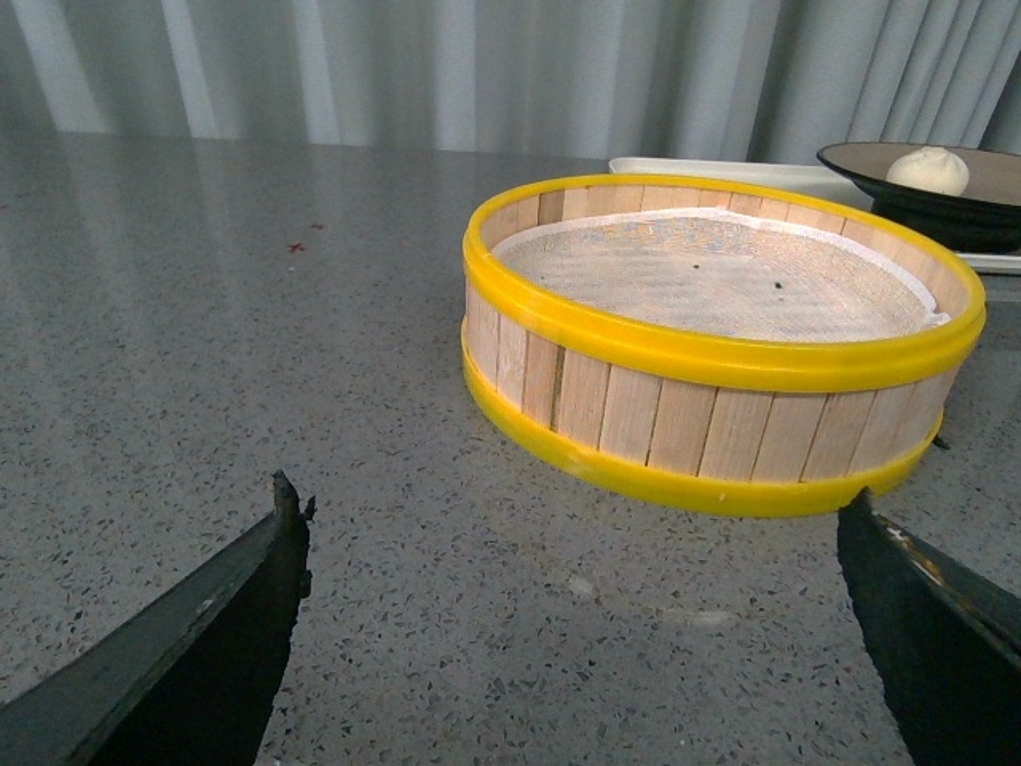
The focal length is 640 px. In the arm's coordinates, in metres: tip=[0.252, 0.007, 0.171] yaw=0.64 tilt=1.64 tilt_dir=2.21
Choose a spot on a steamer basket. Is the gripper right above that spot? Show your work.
Steamer basket: pixel (696, 422)
Spot straight below the gripper: below the picture
Gap right in the picture: about 0.053 m
Gap up in the picture: about 0.098 m
Picture right, in the arm's axes = (cos(yaw), sin(yaw)) = (cos(0.64), sin(0.64)) = (0.802, 0.597)
Picture up, in the arm's axes = (-sin(yaw), cos(yaw)) = (-0.597, 0.802)
Move = gap right * picture right + gap up * picture up = 0.053 * (0.802, 0.597) + 0.098 * (-0.597, 0.802) = (-0.016, 0.110) m
Goal = tip + move = (0.252, 0.007) + (-0.016, 0.110) = (0.236, 0.117) m
Distance to move = sqrt((-0.016)^2 + 0.110^2) = 0.111 m
Lined up (within 0.02 m)? 0.111 >= 0.02, so no
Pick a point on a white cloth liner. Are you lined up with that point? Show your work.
White cloth liner: pixel (704, 270)
Spot straight below the gripper: below the picture
Gap right in the picture: about 0.101 m
Gap up in the picture: about 0.263 m
Picture right, in the arm's axes = (cos(yaw), sin(yaw)) = (cos(0.64), sin(0.64)) = (0.802, 0.597)
Picture up, in the arm's axes = (-sin(yaw), cos(yaw)) = (-0.597, 0.802)
Move = gap right * picture right + gap up * picture up = 0.101 * (0.802, 0.597) + 0.263 * (-0.597, 0.802) = (-0.076, 0.271) m
Goal = tip + move = (0.252, 0.007) + (-0.076, 0.271) = (0.176, 0.278) m
Distance to move = sqrt((-0.076)^2 + 0.271^2) = 0.281 m
Lined up (within 0.02 m)? 0.281 >= 0.02, so no
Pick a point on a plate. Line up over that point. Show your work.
Plate: pixel (977, 222)
Spot straight below the gripper: below the picture
Gap right in the picture: about 0.292 m
Gap up in the picture: about 0.326 m
Picture right, in the arm's axes = (cos(yaw), sin(yaw)) = (cos(0.64), sin(0.64)) = (0.802, 0.597)
Picture up, in the arm's axes = (-sin(yaw), cos(yaw)) = (-0.597, 0.802)
Move = gap right * picture right + gap up * picture up = 0.292 * (0.802, 0.597) + 0.326 * (-0.597, 0.802) = (0.040, 0.436) m
Goal = tip + move = (0.252, 0.007) + (0.040, 0.436) = (0.292, 0.443) m
Distance to move = sqrt(0.040^2 + 0.436^2) = 0.438 m
Lined up to begin with (within 0.02 m)? 0.438 >= 0.02, so no
